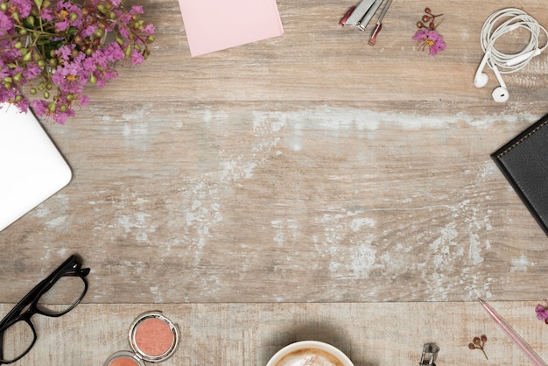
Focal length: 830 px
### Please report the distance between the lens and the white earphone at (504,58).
32.5 in

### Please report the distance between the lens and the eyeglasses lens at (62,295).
32.7 in

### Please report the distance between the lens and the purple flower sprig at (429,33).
32.2 in

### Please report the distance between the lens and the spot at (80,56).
28.9 in

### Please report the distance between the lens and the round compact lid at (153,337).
32.6 in

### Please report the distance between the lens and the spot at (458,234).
33.0 in

